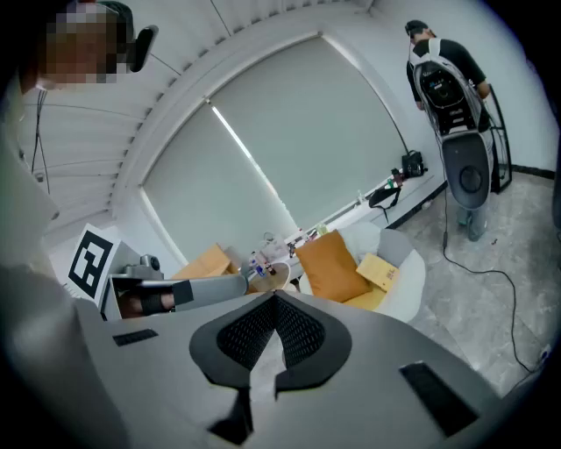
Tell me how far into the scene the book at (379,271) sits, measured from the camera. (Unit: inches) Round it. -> 28 inches
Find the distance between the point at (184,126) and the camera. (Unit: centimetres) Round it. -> 135 centimetres
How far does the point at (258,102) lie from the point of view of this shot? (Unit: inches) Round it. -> 48 inches
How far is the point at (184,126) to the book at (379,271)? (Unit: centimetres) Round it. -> 261 centimetres
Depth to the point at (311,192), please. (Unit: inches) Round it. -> 57 inches
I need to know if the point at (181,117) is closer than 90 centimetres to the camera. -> no
